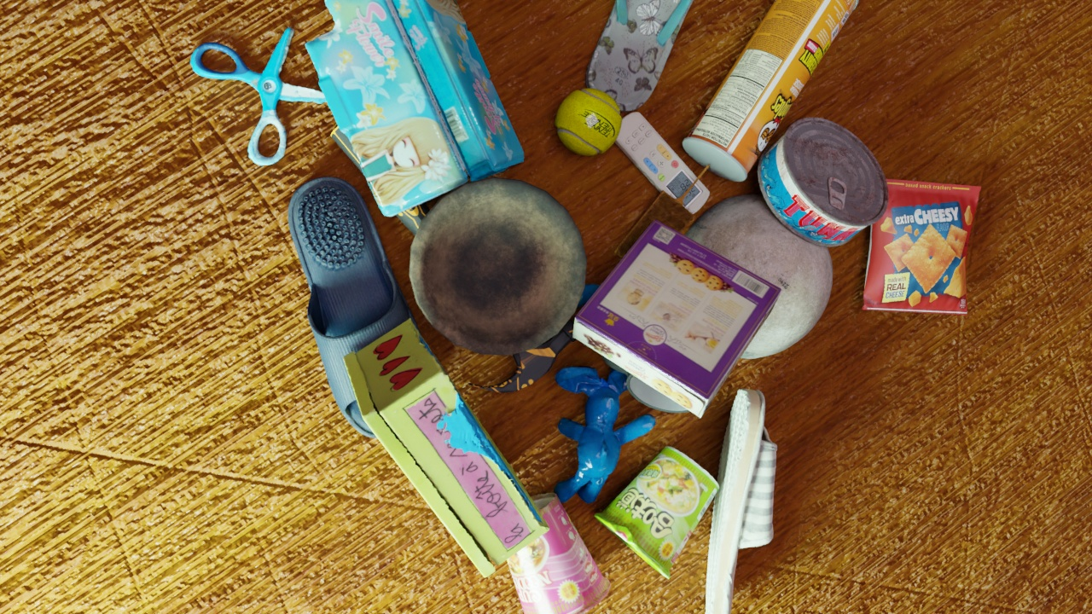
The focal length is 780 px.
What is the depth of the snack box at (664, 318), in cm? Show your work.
Edges: (610, 272), (740, 358)
Actual size across the line of sight ≈ 14.8 cm
Apparent size = √((740 - 610)² + (358 - 272)²) = 156 px
Depth = focal length × actual size / apparent size = 780 × 14.8 / 156 = 74.0 cm
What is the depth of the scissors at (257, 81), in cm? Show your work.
Edges: (204, 43), (278, 160)
Actual size across the line of sight ≈ 13.4 cm
Apparent size = √((278 - 204)² + (160 - 43)²) = 138 px
Depth = focal length × actual size / apparent size = 780 × 13.4 / 138 = 75.7 cm
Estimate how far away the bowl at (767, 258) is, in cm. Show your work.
Edges: (733, 196), (798, 341)
Actual size across the line of sight ≈ 16.7 cm
Apparent size = √((798 - 733)² + (341 - 196)²) = 159 px
Depth = focal length × actual size / apparent size = 780 × 16.7 / 159 = 81.9 cm
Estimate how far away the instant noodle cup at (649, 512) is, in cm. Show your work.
Edges: (702, 467), (631, 548)
Actual size across the line of sight ≈ 11.3 cm
Apparent size = √((702 - 631)² + (548 - 467)²) = 108 px
Depth = focal length × actual size / apparent size = 780 × 11.3 / 108 = 81.6 cm
